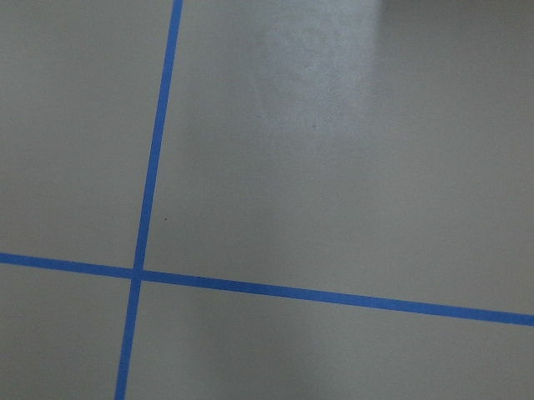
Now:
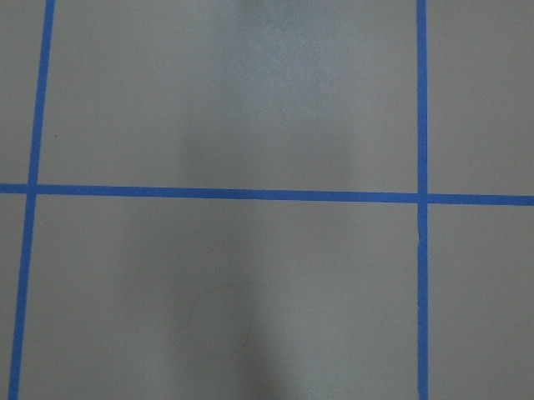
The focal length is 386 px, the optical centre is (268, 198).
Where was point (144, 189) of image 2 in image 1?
[255, 285]
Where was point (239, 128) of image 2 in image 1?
[360, 228]
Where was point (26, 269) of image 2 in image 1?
[126, 359]
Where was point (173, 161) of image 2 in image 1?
[288, 257]
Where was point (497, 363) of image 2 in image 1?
out of view
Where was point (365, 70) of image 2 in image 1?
[499, 176]
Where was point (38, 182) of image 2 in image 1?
[144, 267]
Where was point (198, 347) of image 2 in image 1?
out of view
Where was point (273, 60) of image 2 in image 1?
[400, 157]
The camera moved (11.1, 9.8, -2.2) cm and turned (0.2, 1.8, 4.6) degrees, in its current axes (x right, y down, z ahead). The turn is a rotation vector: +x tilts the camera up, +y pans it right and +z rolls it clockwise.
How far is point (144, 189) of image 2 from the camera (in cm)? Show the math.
Match in image 1: (255, 285)
Lens distortion: small
Corrected for the turn = (255, 285) rotated by (-0.2, -1.8, -4.6) degrees = (250, 288)
Shift in x = 250 - 144 = 106 px
Pixels from centre = 250 - 268 = -18 px
Depth = (focal length * move right - pixels from centre * move ahead) / shift = (386 * 11.1 - (-18) * (-2.2)) / 106 = (4284.6 - 39.6) / 106 = 4245 / 106 = 40.0 cm
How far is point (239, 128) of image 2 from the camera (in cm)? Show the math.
Match in image 1: (360, 228)
Lens distortion: small
Corrected for the turn = (360, 228) rotated by (-0.2, -1.8, -4.6) degrees = (349, 222)
Shift in x = 349 - 239 = 110 px
Pixels from centre = 349 - 268 = 81 px
Depth = (focal length * move right - pixels from centre * move ahead) / shift = (386 * 11.1 - 81 * (-2.2)) / 110 = (4284.6 - (-178.2)) / 110 = 4462.8 / 110 = 40.6 cm
